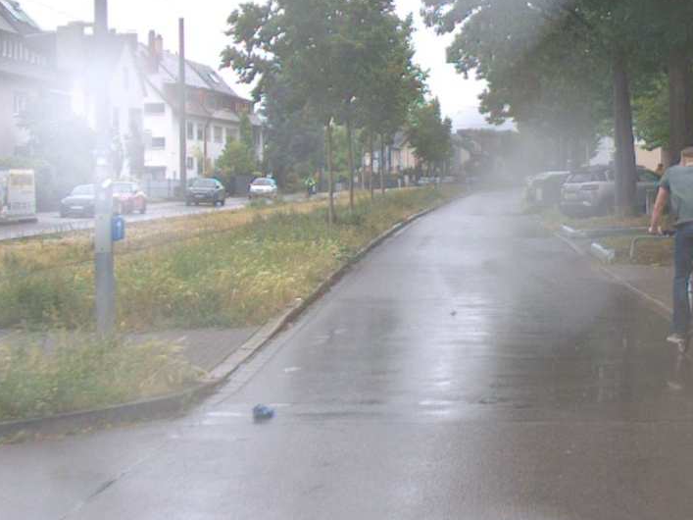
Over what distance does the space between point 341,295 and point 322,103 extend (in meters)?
15.4

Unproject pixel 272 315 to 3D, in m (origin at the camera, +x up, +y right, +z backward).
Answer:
(-0.55, -0.77, -16.97)

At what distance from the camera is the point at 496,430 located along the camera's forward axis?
9446 millimetres

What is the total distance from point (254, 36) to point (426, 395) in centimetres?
2540

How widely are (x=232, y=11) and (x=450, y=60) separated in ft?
95.0

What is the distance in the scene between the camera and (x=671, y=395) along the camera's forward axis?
11933mm

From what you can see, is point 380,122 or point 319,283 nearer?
point 319,283

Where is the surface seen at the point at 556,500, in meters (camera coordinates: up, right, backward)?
(-1.08, 0.99, -7.47)

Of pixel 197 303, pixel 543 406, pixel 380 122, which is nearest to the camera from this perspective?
pixel 543 406

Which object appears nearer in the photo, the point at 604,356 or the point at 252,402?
the point at 252,402

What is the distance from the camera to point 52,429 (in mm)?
9570

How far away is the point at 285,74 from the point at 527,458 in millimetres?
26407

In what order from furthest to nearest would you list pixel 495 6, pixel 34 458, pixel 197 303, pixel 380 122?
pixel 380 122
pixel 495 6
pixel 197 303
pixel 34 458

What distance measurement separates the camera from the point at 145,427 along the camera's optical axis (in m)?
10.0

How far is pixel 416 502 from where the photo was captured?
750 cm

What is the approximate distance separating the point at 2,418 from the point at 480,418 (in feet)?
9.32

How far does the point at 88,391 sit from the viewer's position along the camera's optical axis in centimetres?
1013

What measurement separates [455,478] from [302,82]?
1129 inches

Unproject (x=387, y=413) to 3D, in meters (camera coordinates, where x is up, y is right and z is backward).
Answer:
(-0.93, 0.27, -10.15)

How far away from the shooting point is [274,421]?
1015 centimetres

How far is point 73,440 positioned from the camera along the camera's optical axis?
962cm

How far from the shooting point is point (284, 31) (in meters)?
35.1

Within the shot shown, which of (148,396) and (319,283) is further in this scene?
(319,283)
